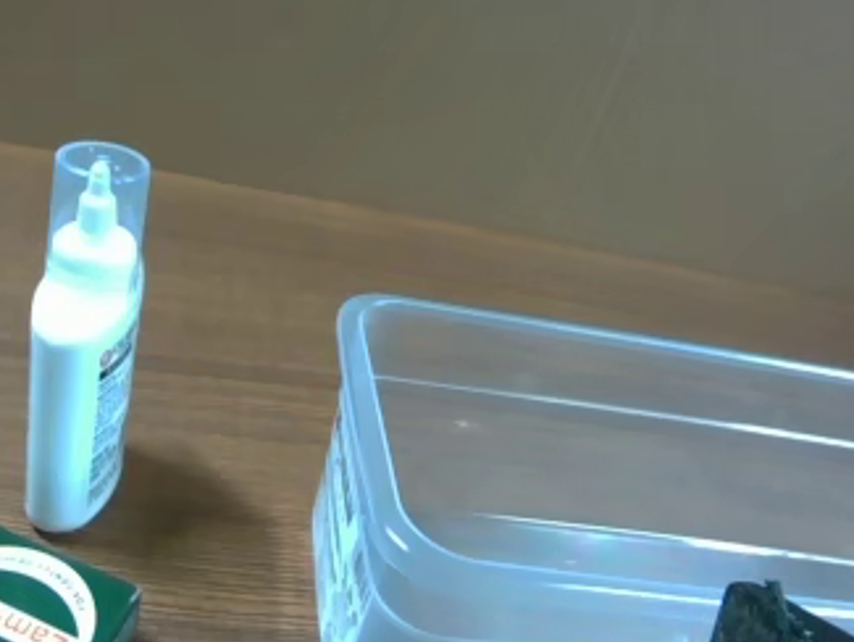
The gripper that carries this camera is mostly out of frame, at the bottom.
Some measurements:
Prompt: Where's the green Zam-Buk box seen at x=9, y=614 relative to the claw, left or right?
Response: left

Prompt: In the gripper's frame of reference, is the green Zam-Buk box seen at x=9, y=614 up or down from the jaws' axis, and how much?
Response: down: 117 mm

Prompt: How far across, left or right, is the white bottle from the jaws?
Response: left: 69 mm

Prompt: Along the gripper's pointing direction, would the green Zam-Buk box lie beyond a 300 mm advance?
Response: no

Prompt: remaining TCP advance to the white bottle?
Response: about 171 mm

